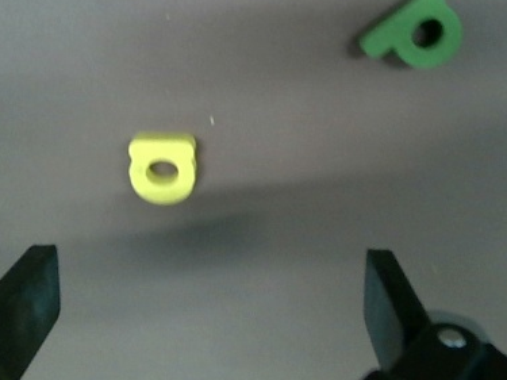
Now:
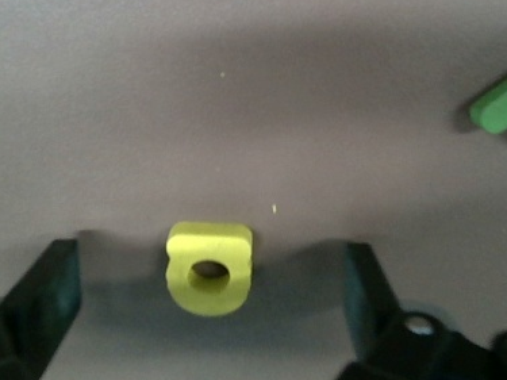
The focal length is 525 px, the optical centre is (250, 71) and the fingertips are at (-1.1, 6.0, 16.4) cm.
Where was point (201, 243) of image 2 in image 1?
[155, 147]
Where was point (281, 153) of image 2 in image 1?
[216, 77]
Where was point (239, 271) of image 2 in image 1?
[186, 168]
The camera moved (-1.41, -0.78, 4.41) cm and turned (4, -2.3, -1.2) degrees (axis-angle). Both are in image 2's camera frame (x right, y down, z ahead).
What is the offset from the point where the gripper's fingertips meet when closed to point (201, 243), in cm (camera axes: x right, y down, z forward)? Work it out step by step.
Match in image 1: (155, 147)
Lens distortion: small
With the camera's turn undone = (155, 147) rotated by (-4, 2.3, 1.2) degrees = (174, 182)
Parallax in y = 182 − 243 = -61 px
Pixels from centre = 182 − 71 = 111 px
Depth = (focal length × move down − pixels from centre × move ahead) ÷ parallax = (525 × (-0.78) − 111 × 4.41) ÷ (-61) = (-409.5 − 489.51) ÷ (-61) = -899.01 ÷ (-61) = 14.7 cm
Right of the camera = (x − centre x) × depth ÷ focal length = (201 − 250) × 14.7 ÷ 525 = -1.4 cm
Down from the camera = (y − centre y) × depth ÷ focal length = (243 − 71) × 14.7 ÷ 525 = 4.8 cm
Offset = (right, down, depth) − fingertips = (-1.4, 4.8, 14.7) − (-1.1, 6.0, 16.4) = (-0.3, -1.2, -1.7) cm
Would the fingertips close on that exact spot? maybe
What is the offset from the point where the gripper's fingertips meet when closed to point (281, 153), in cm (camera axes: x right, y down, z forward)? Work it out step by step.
Match in image 1: (216, 77)
Lens distortion: small
With the camera's turn undone = (216, 77) rotated by (-4, 2.3, 1.2) degrees = (237, 113)
Parallax in x = 237 − 281 = -44 px
Pixels from centre = 237 − 250 = -13 px
Depth = (focal length × move right − pixels from centre × move ahead) ÷ parallax = (525 × (-1.41) − (-13) × 4.41) ÷ (-44) = (-740.25 − (-57.33)) ÷ (-44) = -682.92 ÷ (-44) = 15.5 cm
Right of the camera = (x − centre x) × depth ÷ focal length = (281 − 250) × 15.5 ÷ 525 = 0.9 cm
Down from the camera = (y − centre y) × depth ÷ focal length = (153 − 71) × 15.5 ÷ 525 = 2.4 cm
Offset = (right, down, depth) − fingertips = (0.9, 2.4, 15.5) − (-1.1, 6.0, 16.4) = (2.0, -3.6, -0.9) cm
Would the fingertips close on that exact spot? no
